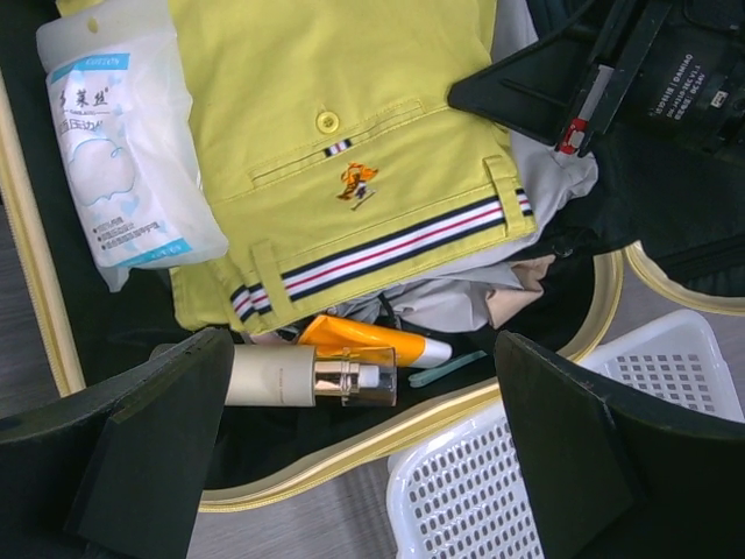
To blur out the white pack for privacy, which half of the image can stay sharp, left or right? Answer: right
From the camera's angle, does the white pack head right if it's pushed away from the cream bottle at (279, 375)? Answer: no
